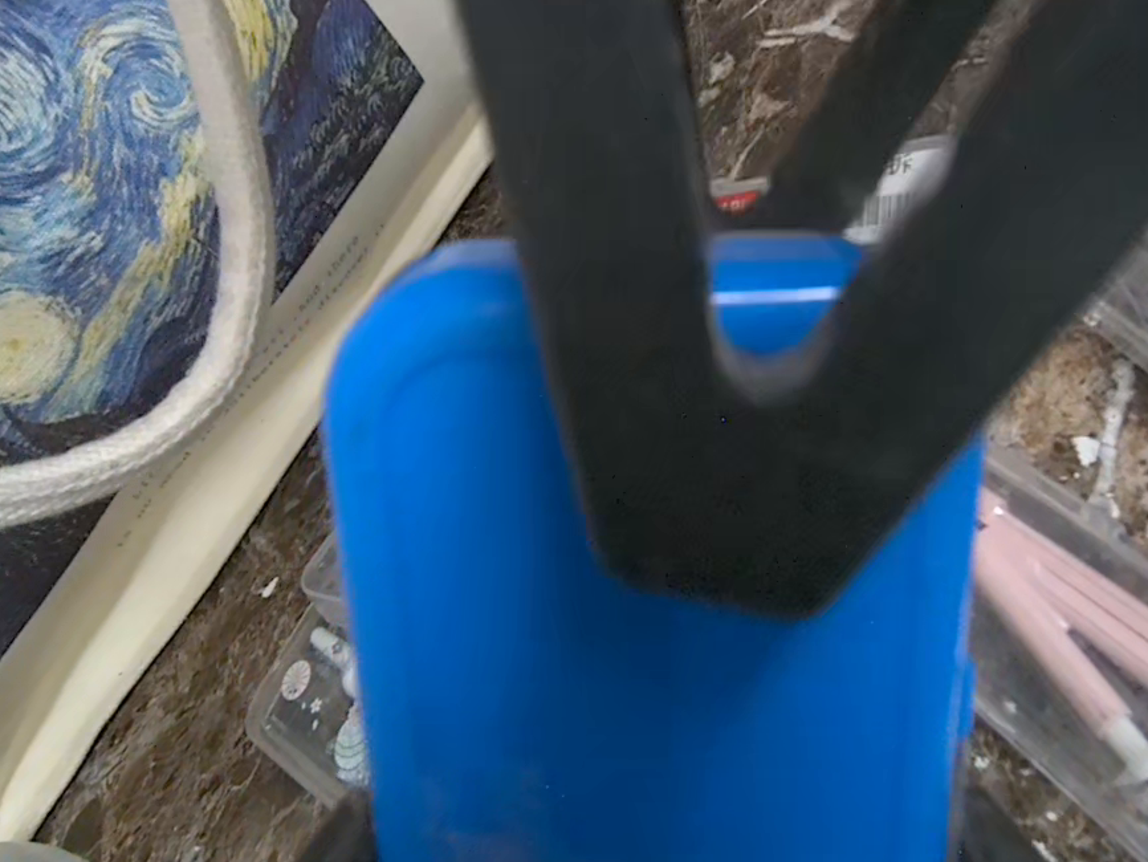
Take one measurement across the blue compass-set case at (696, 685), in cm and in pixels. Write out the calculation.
Real size ~ 4.8 cm
Edge pixels: (358, 685), (975, 685)
Apparent size = 975 - 358 = 617 px
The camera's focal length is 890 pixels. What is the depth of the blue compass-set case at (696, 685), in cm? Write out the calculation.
Depth = focal length * real size / apparent size = 890 * 4.8 / 617 = 6.9 cm
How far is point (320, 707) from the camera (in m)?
0.247
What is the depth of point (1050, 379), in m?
0.217
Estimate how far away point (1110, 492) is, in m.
0.196
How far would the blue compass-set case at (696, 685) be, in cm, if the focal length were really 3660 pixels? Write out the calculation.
Depth = focal length * real size / apparent size = 3660 * 4.8 / 617 = 28.5 cm
